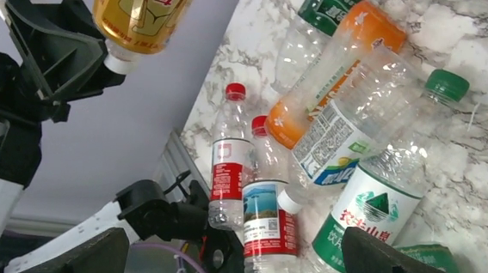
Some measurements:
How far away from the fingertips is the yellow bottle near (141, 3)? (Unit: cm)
20.4 cm.
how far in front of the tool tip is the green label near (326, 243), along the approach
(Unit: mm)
97 mm.
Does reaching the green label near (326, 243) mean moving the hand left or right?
Right.
